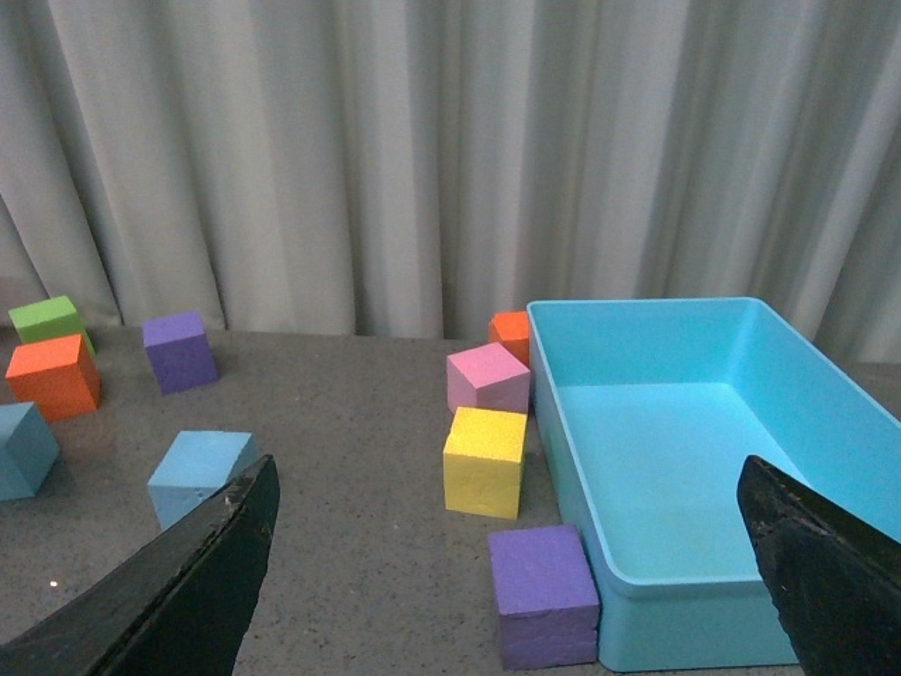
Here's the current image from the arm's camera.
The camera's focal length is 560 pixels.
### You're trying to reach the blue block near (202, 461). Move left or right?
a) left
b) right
a) left

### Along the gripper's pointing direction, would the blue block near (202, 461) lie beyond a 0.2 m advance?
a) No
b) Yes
b) Yes

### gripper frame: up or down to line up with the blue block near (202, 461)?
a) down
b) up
a) down

